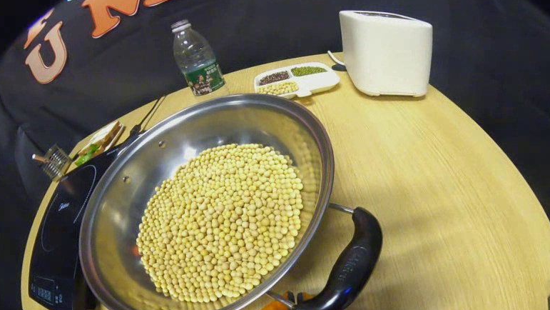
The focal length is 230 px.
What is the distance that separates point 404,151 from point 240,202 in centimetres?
18.7

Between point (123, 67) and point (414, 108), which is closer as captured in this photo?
point (414, 108)

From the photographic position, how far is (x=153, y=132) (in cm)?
25.8

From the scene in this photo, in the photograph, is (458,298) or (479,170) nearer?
(458,298)

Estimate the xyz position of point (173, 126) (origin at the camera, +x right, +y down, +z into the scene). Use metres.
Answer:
(-0.125, -0.045, 0.264)

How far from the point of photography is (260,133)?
25.3cm

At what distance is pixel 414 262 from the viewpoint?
5.27 inches

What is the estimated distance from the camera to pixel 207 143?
27.4 cm

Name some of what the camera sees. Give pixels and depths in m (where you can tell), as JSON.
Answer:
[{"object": "bench", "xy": [446, 221], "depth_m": 0.152}, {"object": "induction cooktop", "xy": [58, 235]}, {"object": "divided tray", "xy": [296, 79], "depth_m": 0.397}, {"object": "steel pot", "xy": [205, 210], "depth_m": 0.209}]

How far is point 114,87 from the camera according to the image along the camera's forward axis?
2.000 feet

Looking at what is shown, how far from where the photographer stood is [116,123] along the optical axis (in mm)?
483

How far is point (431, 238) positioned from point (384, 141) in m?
0.140

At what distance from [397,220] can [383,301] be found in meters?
0.080

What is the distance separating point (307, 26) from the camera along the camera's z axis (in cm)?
55.6

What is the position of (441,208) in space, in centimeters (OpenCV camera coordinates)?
(15.2, 4.7, 16.3)

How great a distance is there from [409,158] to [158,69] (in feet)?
2.387

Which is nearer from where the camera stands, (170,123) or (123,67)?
(170,123)

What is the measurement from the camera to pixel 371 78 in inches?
11.59
